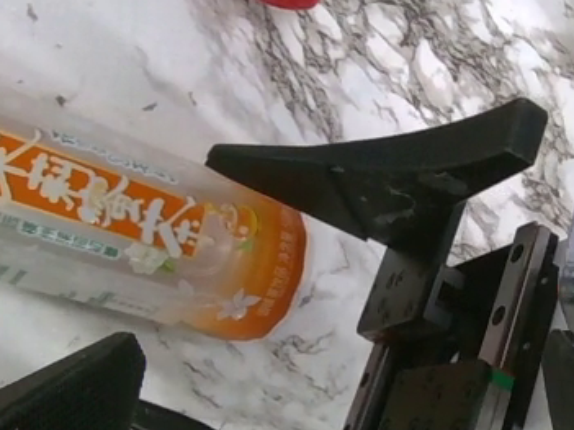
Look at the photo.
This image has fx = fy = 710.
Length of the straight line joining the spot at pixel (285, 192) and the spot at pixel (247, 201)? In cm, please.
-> 1.6 cm.
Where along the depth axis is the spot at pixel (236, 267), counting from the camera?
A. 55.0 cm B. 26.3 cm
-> B. 26.3 cm
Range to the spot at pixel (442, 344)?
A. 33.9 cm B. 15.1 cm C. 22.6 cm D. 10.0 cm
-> C. 22.6 cm
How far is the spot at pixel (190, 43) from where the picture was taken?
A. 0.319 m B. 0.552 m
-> A. 0.319 m
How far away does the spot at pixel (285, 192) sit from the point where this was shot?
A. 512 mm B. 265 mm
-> B. 265 mm
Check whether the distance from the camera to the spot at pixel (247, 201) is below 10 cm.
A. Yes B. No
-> B. No
